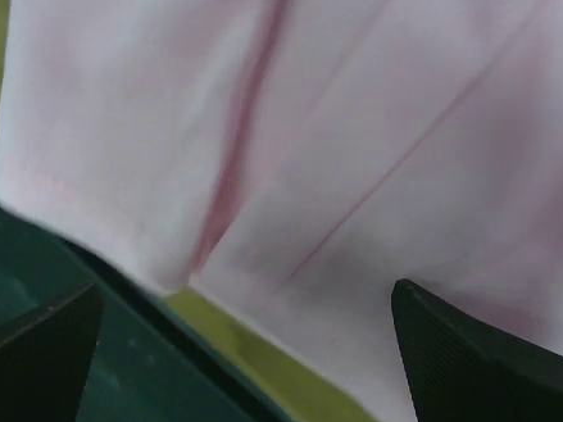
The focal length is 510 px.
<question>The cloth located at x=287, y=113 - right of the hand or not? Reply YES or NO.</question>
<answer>YES</answer>
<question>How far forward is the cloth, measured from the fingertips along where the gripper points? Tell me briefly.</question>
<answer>About 3.5 cm, forward only.</answer>
